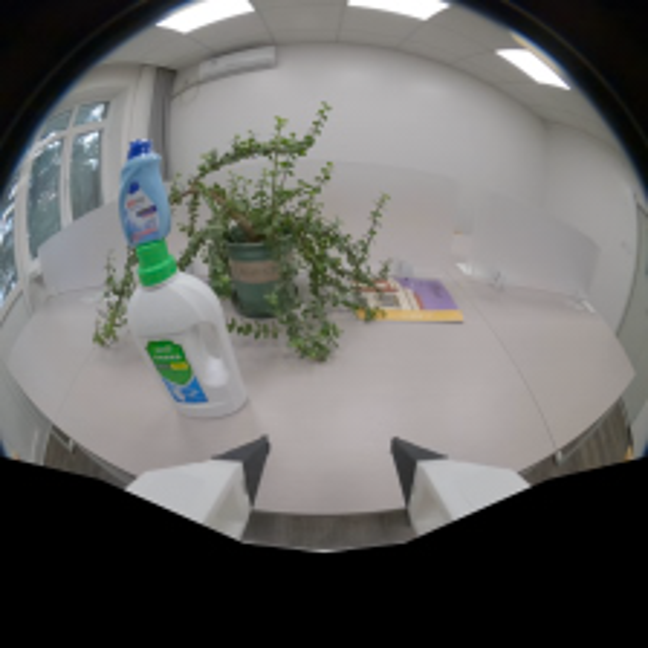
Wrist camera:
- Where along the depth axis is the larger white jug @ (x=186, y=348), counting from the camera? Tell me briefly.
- The larger white jug @ (x=186, y=348) lies at roughly 9.9 inches from the camera.
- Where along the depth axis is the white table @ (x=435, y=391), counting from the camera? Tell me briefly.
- The white table @ (x=435, y=391) lies at roughly 14.9 inches from the camera.
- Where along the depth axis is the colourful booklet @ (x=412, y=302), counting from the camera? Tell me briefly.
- The colourful booklet @ (x=412, y=302) lies at roughly 23.0 inches from the camera.
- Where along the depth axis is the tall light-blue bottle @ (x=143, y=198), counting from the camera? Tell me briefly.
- The tall light-blue bottle @ (x=143, y=198) lies at roughly 6.3 inches from the camera.
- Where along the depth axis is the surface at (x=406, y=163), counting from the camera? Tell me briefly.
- The surface at (x=406, y=163) lies at roughly 77.1 inches from the camera.
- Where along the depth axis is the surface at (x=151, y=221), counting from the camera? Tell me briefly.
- The surface at (x=151, y=221) lies at roughly 6.9 inches from the camera.
